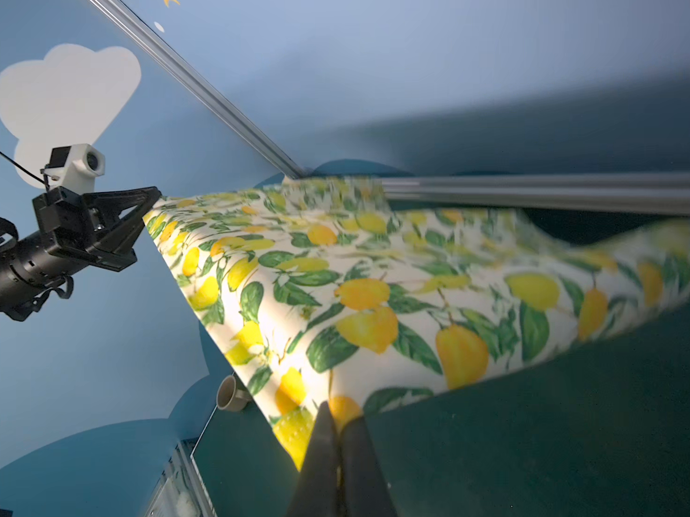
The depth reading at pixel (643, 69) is 27.5 cm.
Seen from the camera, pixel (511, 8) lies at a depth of 27.8 cm.
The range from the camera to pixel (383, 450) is 48.4 cm.
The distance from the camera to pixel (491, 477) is 39.3 cm.
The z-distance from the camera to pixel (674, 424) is 32.4 cm.
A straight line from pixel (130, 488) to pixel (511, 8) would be 111.4 cm long.
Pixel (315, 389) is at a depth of 10.8 cm.
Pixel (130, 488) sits 77.3 cm from the camera.
